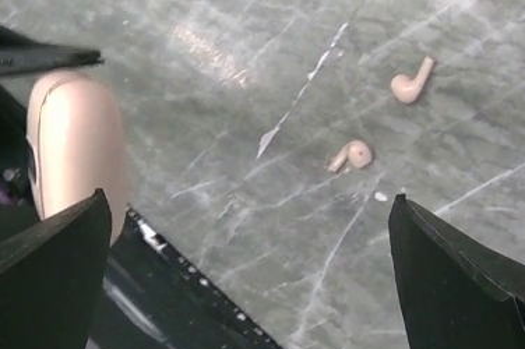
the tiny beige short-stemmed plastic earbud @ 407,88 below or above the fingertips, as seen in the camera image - above
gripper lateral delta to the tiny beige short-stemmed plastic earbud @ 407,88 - 8.9 cm right
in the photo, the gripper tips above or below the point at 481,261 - above
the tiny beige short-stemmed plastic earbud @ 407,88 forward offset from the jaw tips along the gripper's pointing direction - 15.8 cm
